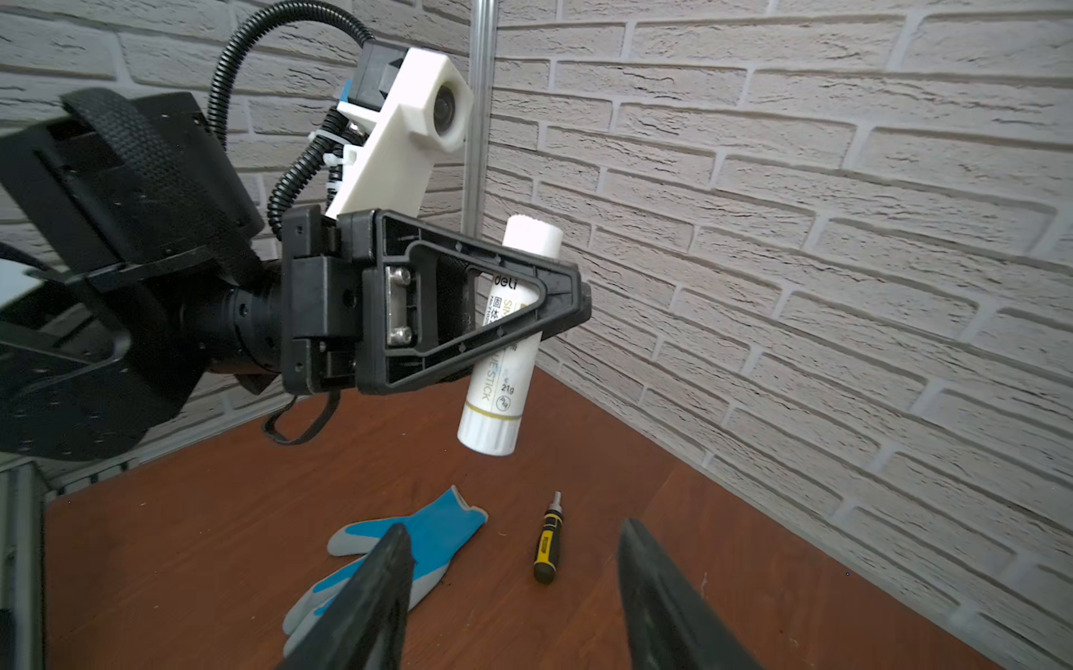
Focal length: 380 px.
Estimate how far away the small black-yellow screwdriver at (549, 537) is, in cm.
46.6
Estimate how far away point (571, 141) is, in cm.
66.7
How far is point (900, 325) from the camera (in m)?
0.442
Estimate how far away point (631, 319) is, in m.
0.677
